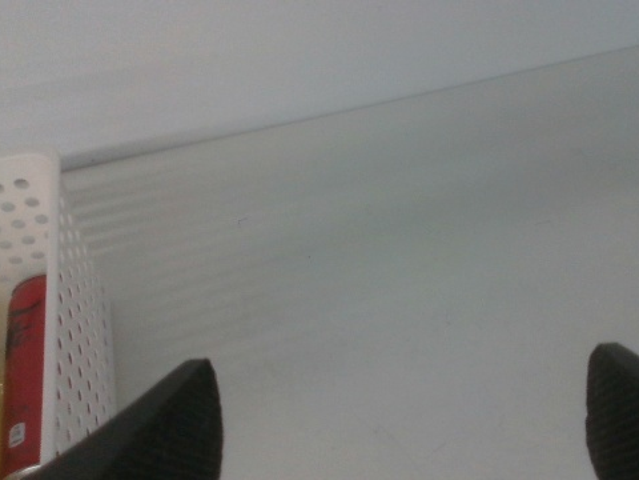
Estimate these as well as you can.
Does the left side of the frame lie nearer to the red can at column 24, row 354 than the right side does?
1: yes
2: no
1
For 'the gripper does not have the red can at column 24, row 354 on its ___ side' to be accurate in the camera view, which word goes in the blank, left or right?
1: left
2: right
2
